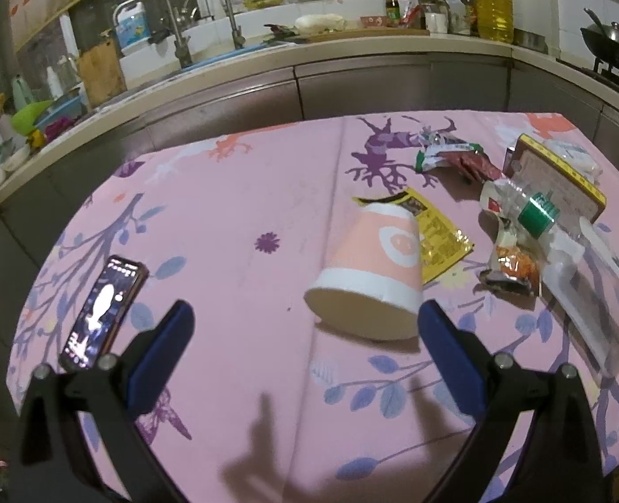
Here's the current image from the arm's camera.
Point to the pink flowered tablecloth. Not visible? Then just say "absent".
(235, 199)

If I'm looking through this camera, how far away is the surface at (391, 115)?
Roughly 16.9 inches.

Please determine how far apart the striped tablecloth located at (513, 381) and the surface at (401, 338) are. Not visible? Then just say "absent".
absent

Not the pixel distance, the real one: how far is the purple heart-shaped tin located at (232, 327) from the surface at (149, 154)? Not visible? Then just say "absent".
absent

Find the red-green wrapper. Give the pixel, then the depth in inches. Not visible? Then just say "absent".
(456, 155), 9.5 inches

